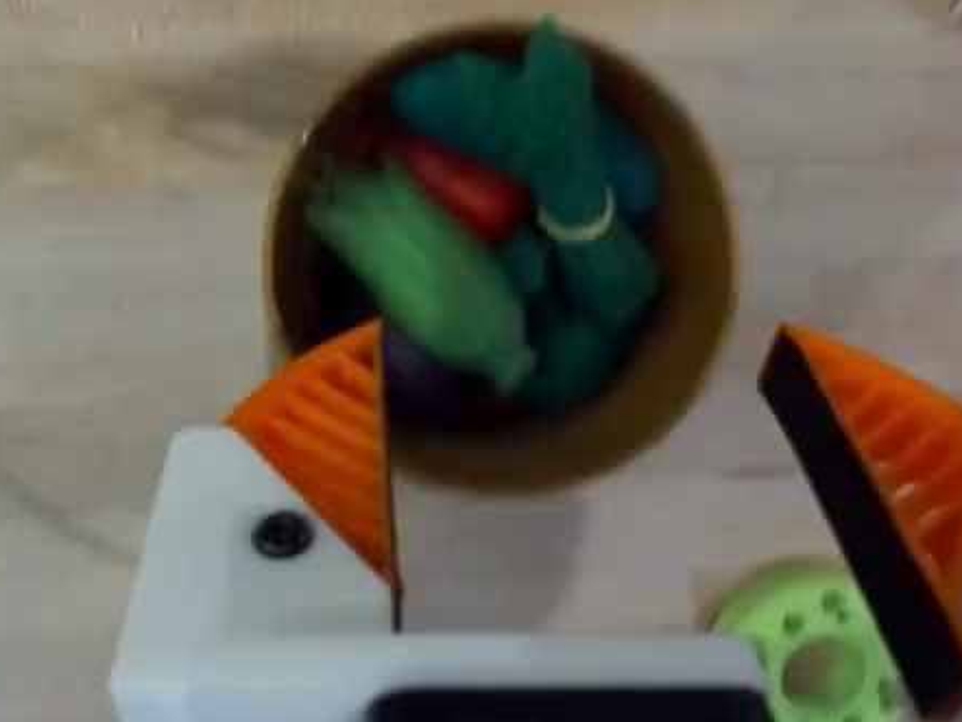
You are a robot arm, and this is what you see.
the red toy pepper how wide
0.7 inches
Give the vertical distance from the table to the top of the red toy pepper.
2.9 inches
